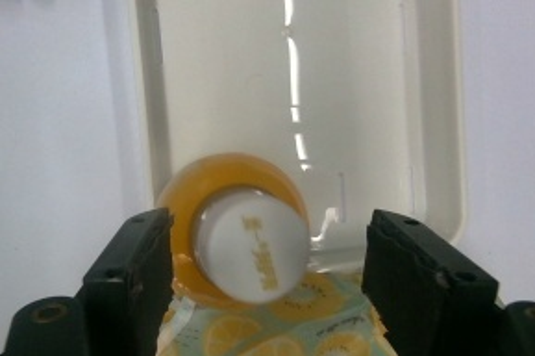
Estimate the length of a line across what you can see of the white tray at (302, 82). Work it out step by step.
True span ≈ 20.7 cm
Opposite edges: (145, 135), (461, 135)
Span in pixels = 461 - 145 = 316 px
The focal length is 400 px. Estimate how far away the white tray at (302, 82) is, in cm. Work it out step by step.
Depth = focal length · true span / span in pixels = 400 · 20.7 / 316 = 26.2 cm
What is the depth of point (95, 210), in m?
0.262
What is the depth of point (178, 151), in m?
0.264
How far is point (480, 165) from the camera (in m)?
0.306
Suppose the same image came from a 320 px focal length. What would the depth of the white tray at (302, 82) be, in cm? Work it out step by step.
Depth = focal length · true span / span in pixels = 320 · 20.7 / 316 = 21.0 cm
